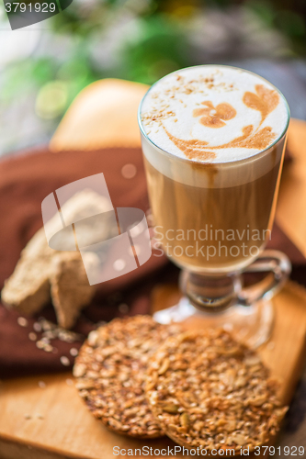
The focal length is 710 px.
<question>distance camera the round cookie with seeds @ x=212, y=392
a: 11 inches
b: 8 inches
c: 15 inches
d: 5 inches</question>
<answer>c</answer>
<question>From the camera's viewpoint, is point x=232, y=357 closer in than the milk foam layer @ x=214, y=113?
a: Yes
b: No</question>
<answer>b</answer>
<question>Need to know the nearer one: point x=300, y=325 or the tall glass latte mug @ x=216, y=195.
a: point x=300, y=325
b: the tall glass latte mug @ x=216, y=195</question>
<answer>b</answer>
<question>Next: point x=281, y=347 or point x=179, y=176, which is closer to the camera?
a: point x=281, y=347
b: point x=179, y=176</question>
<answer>b</answer>
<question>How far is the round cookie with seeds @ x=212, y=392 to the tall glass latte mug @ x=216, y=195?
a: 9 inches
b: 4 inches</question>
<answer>b</answer>
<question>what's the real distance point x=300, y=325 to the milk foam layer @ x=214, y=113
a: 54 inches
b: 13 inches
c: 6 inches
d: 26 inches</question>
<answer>c</answer>
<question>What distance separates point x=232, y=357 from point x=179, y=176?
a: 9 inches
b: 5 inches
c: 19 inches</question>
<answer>b</answer>
